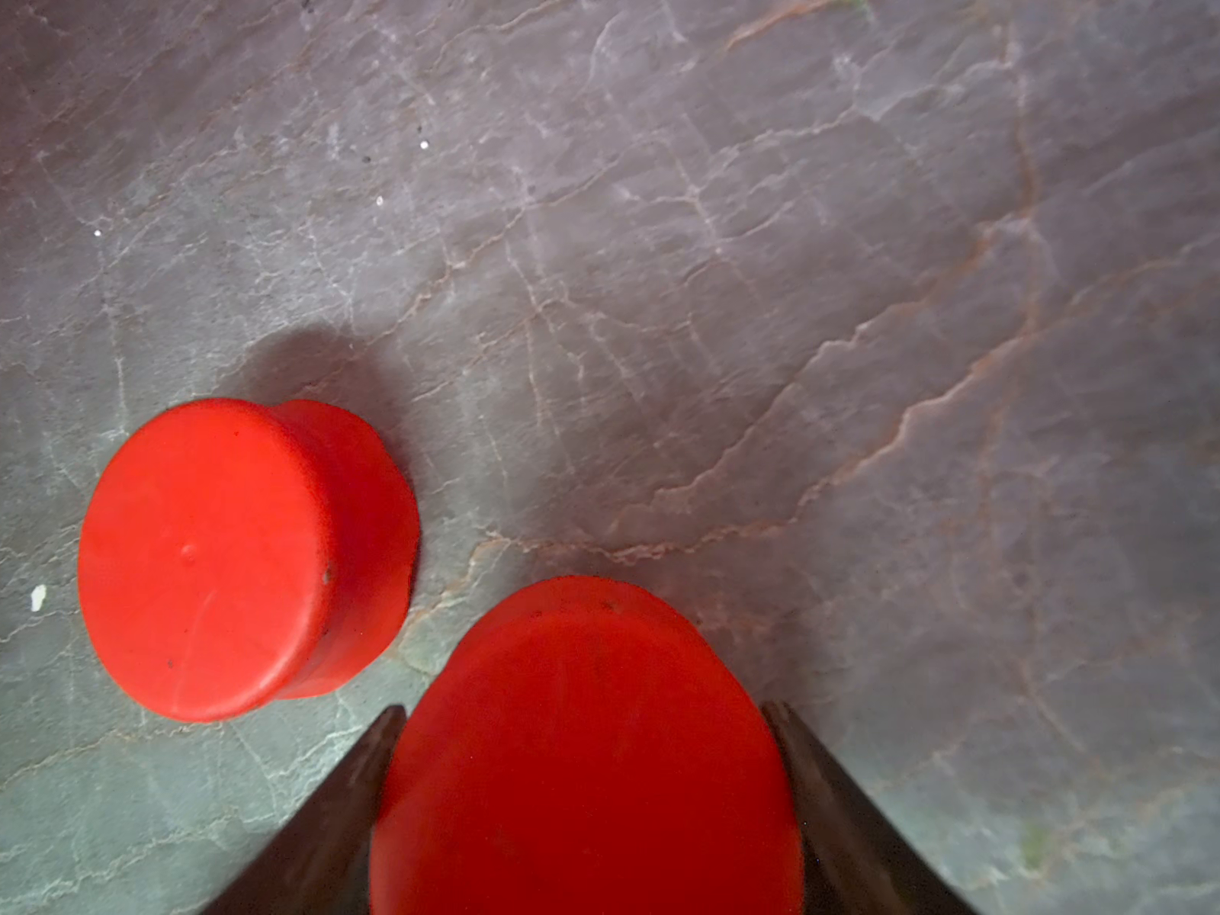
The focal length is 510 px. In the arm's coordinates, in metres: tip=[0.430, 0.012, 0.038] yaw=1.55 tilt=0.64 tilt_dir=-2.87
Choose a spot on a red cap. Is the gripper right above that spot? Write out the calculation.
Red cap: pixel (582, 791)
Spot straight below the gripper: (581, 741)
Offset right in the picture ≈ 0.006 m
Offset up in the picture ≈ 0.005 m (measured in the arm's xy plane; from this camera angle, the point appears below the landing spot)
Picture right, in the arm's axes = (cos(yaw), sin(yaw)) = (cos(1.55), sin(1.55)) = (0.021, 1.000)
Picture up, in the arm's axes = (-sin(yaw), cos(yaw)) = (-1.000, 0.021)
Move = offset right · picture right + offset up · picture up = 0.006 · (0.021, 1.000) + 0.005 · (-1.000, 0.021) = (-0.005, 0.006) m
Goal = tip + move = (0.430, 0.012) + (-0.005, 0.006) = (0.425, 0.018) m
Length of the move = √((-0.005)² + 0.006²) = 0.008 m
Lined up (within 0.02 m)? 0.008 < 0.02, so yes
